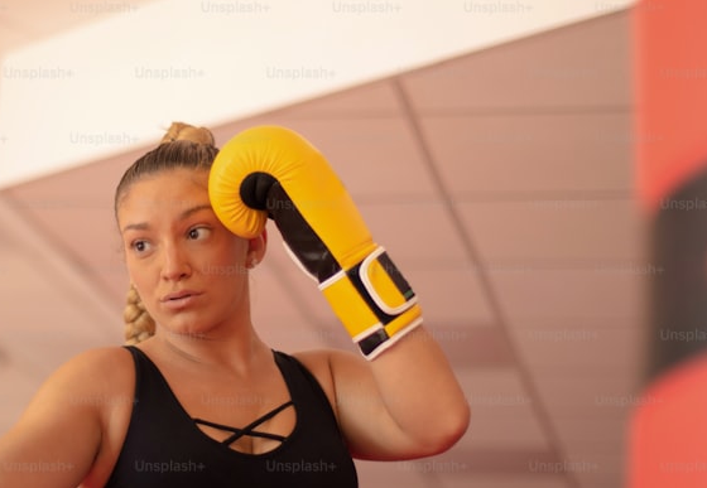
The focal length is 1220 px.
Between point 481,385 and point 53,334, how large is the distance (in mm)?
1701

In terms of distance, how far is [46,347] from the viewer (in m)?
4.89

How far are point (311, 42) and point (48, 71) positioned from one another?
75cm

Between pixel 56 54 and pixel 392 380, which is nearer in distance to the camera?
pixel 392 380

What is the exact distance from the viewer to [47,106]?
3.21 metres

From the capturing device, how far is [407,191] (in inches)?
135

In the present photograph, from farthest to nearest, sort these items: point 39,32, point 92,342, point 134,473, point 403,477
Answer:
point 403,477 > point 92,342 > point 39,32 > point 134,473

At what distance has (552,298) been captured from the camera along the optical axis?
410 cm

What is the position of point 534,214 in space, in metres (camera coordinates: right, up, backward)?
(0.52, 0.08, -3.54)

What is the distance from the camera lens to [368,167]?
3295mm

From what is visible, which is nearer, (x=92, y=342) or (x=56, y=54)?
(x=56, y=54)

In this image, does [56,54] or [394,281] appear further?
[56,54]

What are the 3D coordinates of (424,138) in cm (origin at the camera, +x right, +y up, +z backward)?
(18, 27, -312)

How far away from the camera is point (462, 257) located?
3831 mm

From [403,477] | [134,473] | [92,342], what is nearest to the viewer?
[134,473]

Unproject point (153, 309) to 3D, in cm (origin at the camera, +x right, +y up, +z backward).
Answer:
(-22, -7, -135)

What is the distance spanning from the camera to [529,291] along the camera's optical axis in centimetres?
406

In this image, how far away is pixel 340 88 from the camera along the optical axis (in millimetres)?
2837

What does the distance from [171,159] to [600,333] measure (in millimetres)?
3196

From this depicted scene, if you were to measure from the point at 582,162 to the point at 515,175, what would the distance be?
180mm

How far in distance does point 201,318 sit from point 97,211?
227 cm

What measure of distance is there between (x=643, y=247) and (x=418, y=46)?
174cm

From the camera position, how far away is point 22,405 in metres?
5.67
